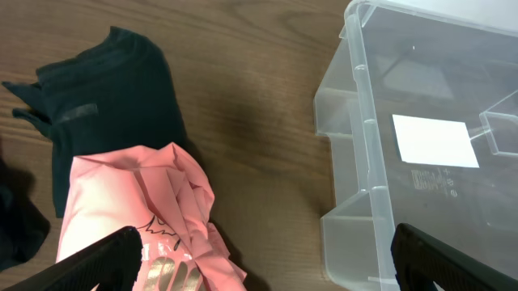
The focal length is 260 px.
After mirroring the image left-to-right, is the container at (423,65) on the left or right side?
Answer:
left
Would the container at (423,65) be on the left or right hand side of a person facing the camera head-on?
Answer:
left
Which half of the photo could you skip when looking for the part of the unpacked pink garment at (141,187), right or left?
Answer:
right
